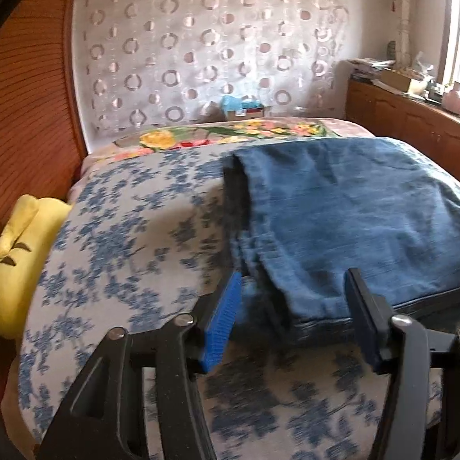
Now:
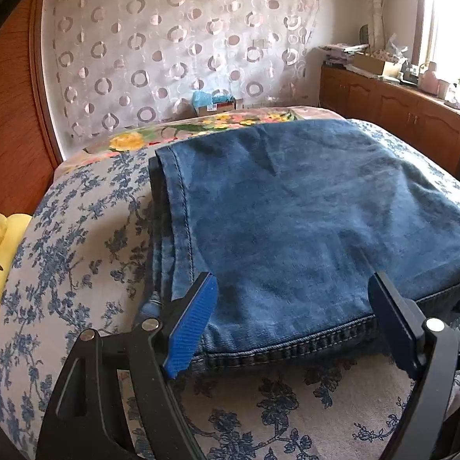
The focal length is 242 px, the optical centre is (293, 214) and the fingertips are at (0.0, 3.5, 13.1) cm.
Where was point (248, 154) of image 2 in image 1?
[314, 164]
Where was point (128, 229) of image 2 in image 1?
[195, 221]
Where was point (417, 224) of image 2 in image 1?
[452, 233]
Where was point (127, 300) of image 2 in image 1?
[203, 286]
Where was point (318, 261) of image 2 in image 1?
[384, 255]
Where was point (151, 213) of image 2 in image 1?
[222, 208]
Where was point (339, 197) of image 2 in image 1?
[392, 207]
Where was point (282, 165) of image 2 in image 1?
[341, 176]
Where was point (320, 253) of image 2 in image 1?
[385, 250]
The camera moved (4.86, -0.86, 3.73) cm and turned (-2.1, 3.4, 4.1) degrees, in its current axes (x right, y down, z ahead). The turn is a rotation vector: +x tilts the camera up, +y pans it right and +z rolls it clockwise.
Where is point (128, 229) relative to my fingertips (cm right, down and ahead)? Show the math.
Match in image 1: (195, 221)
Lens distortion: too large to triangulate
Depth: about 21.1 cm
Right of the camera: about -17.3 cm
Down from the camera: about 1.5 cm
Offset = (right, down, depth) - fingertips = (-17.3, 1.5, 21.1) - (0.0, 3.5, 13.1) = (-17.3, -2.0, 8.0) cm
Would the fingertips close on that exact spot? no
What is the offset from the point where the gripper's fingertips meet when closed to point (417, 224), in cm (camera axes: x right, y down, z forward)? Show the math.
Match in image 1: (452, 233)
Lens distortion: too large to triangulate
Depth: about 17.9 cm
Right of the camera: about 10.2 cm
Down from the camera: about 0.8 cm
Offset = (right, down, depth) - fingertips = (10.2, 0.8, 17.9) - (0.0, 3.5, 13.1) = (10.2, -2.7, 4.8) cm
Would the fingertips close on that exact spot? no
